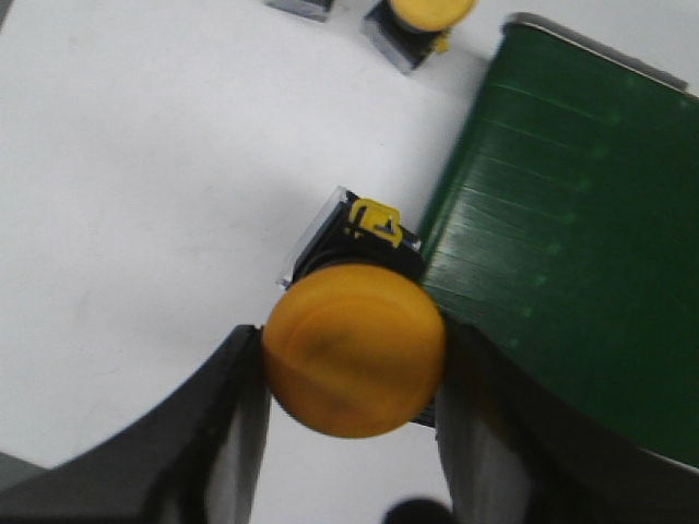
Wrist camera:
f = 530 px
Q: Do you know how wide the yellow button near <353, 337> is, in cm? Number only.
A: 3.9
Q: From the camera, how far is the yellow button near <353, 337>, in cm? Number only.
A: 11.2
